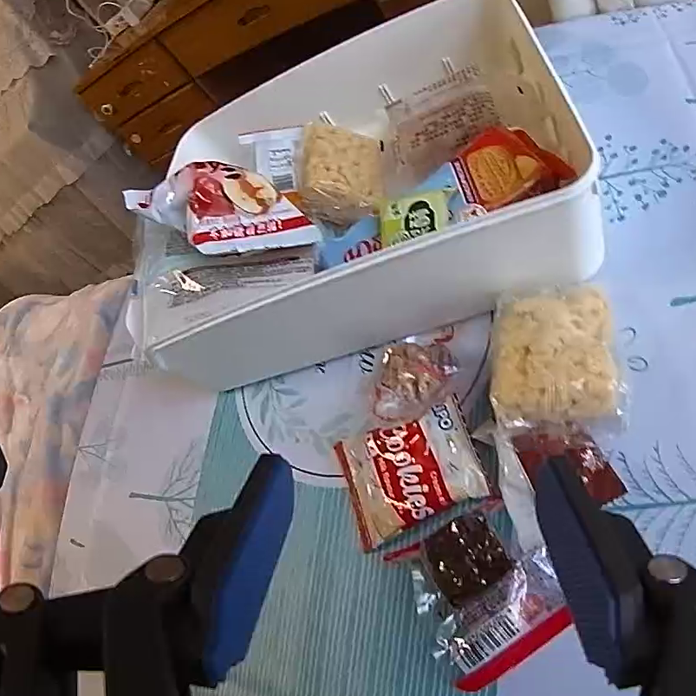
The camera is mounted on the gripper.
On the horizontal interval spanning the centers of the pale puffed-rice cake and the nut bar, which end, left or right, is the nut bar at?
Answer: left
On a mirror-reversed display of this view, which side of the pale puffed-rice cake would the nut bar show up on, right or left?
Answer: right
